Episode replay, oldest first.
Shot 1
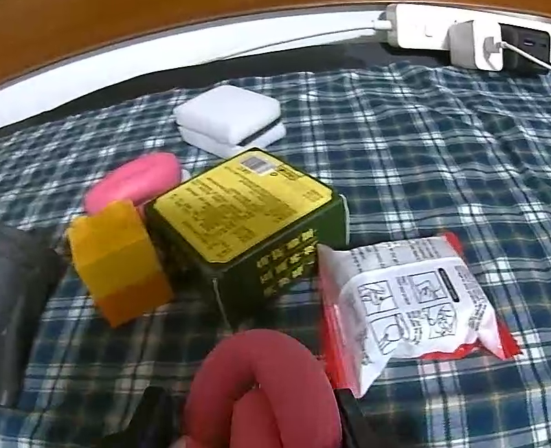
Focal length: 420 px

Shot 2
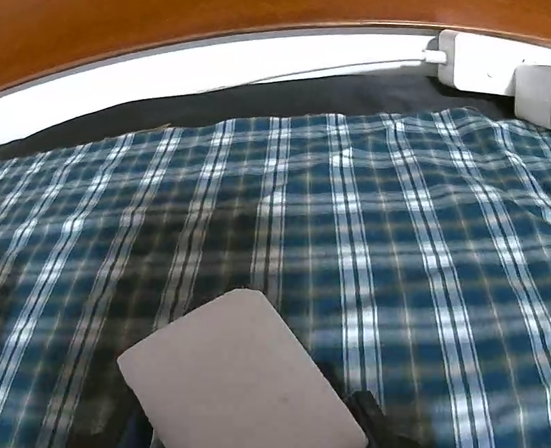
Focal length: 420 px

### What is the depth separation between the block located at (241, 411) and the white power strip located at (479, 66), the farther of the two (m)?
0.173 metres

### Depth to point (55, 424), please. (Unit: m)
0.132 metres

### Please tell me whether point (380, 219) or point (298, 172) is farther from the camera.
Point (298, 172)

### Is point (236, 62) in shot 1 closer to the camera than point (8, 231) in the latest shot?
No

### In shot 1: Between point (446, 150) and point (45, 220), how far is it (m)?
0.257 metres

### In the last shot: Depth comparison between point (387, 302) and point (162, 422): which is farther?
Point (387, 302)

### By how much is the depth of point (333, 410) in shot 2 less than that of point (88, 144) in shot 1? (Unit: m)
0.234 metres

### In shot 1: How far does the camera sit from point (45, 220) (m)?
0.247 metres

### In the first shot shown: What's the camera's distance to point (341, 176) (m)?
0.235 metres

